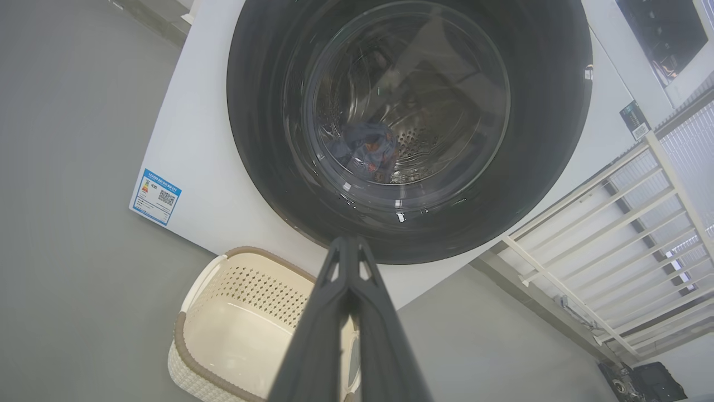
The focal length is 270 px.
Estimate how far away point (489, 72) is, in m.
0.350
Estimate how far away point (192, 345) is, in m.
0.425
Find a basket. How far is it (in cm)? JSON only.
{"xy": [249, 293], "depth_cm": 52.1}
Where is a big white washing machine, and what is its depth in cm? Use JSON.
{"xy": [377, 119], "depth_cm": 45.5}
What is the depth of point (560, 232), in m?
1.259
